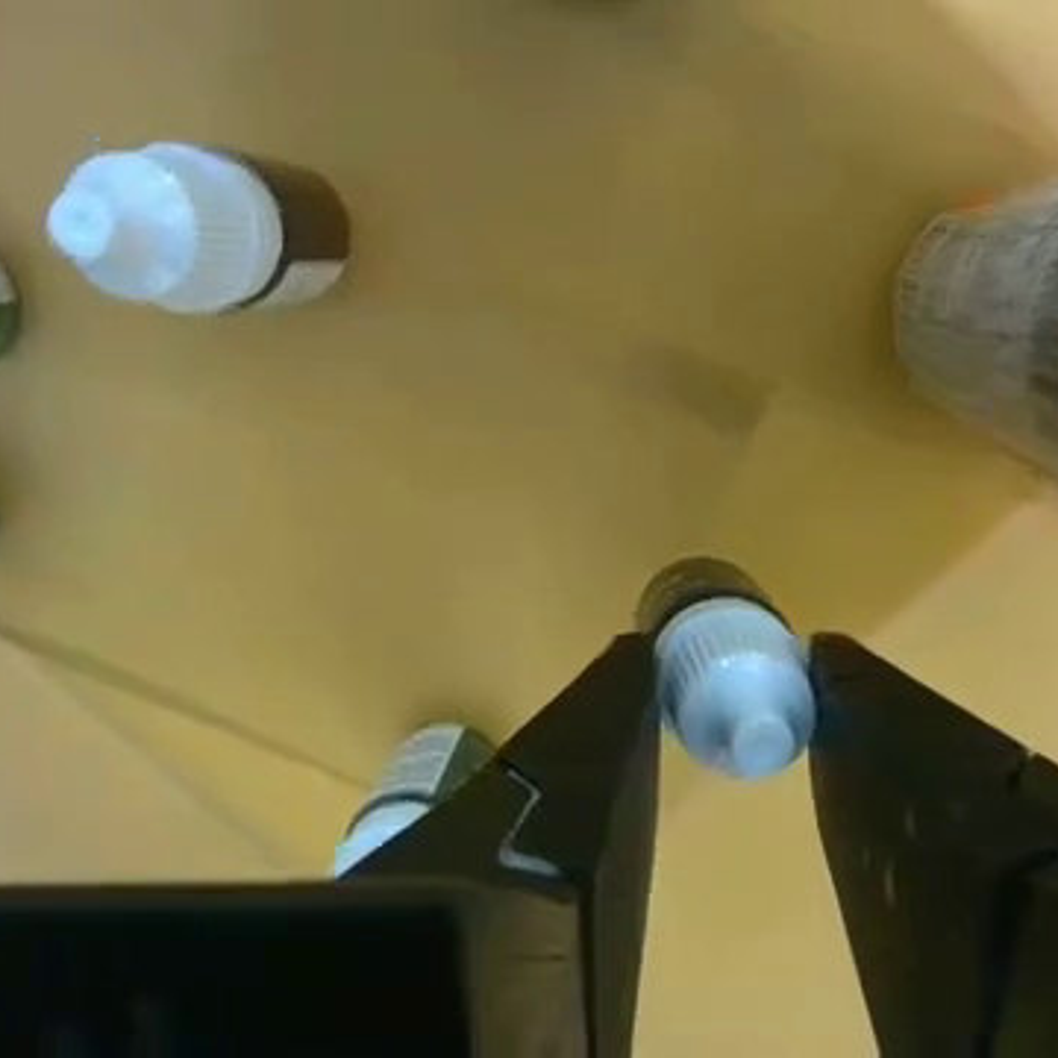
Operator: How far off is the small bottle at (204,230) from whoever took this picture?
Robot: 9.6 centimeters.
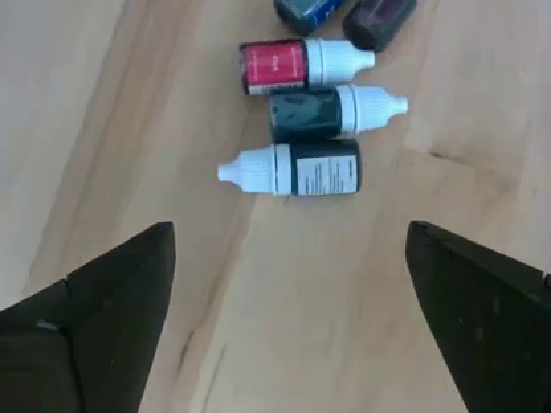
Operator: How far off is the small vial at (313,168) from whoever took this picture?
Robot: 14.1 centimeters.
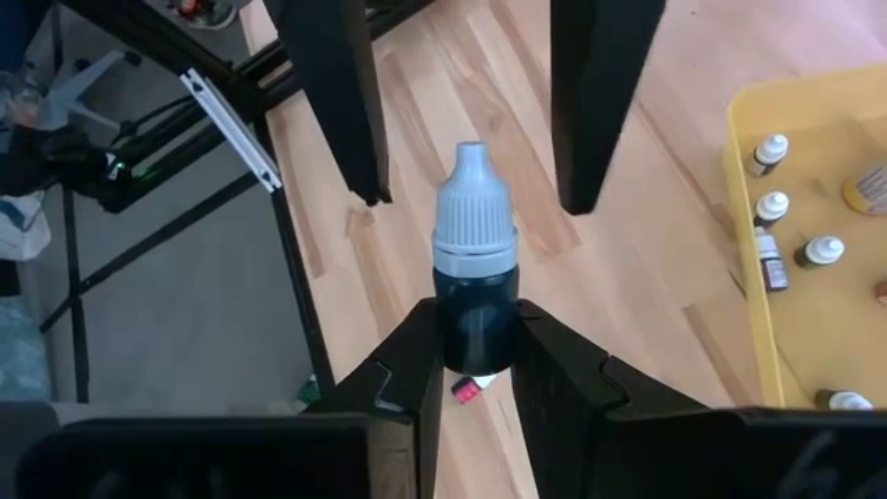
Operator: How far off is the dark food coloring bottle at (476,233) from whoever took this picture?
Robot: 8.5 centimeters.
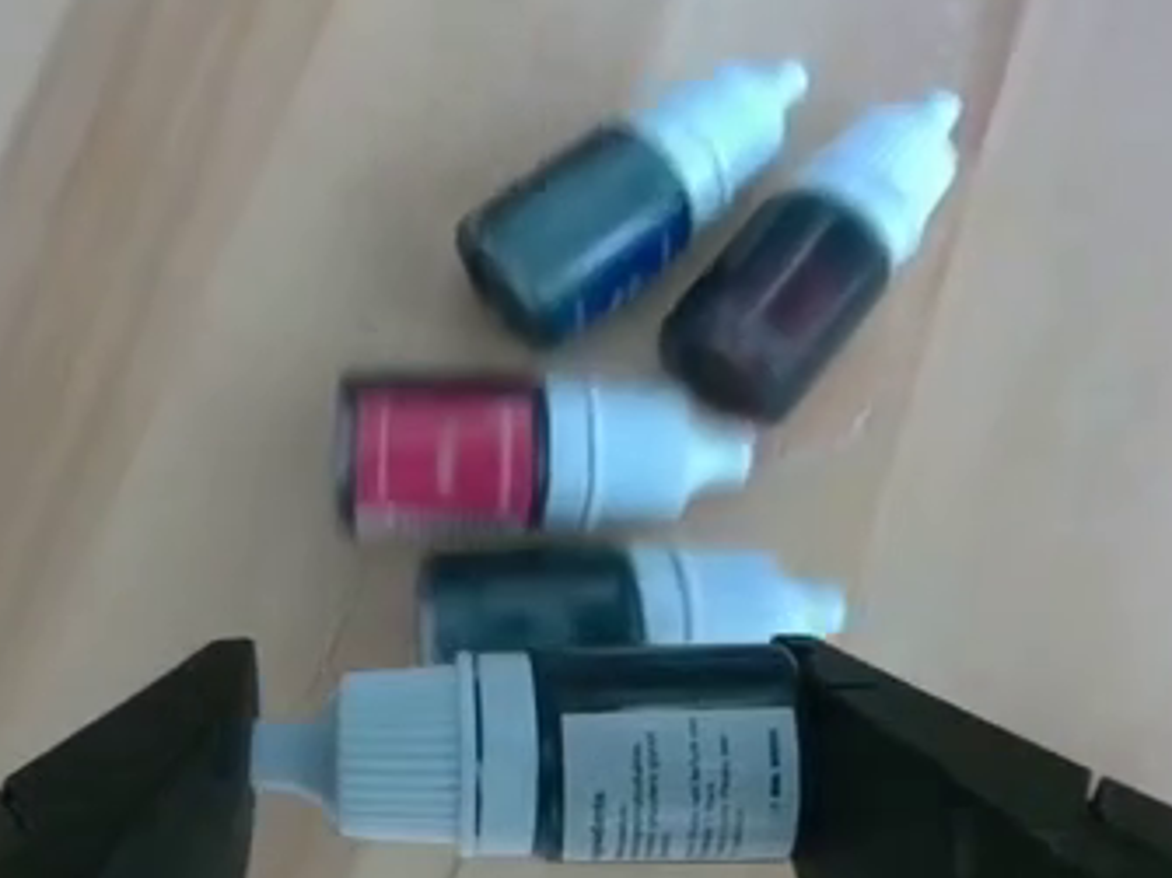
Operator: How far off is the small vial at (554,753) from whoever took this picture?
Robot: 9.0 centimeters.
